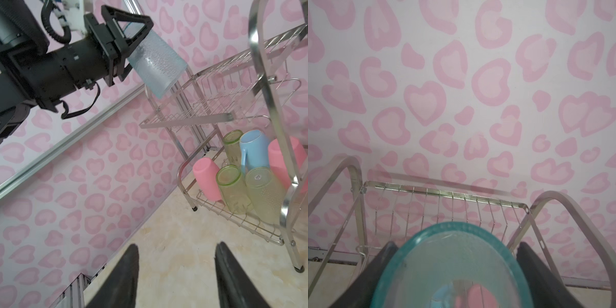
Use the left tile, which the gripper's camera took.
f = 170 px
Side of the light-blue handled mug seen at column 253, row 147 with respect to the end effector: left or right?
right
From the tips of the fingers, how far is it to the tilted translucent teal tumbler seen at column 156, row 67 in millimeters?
about 275 millimeters
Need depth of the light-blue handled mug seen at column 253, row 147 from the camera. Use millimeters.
about 429 millimeters
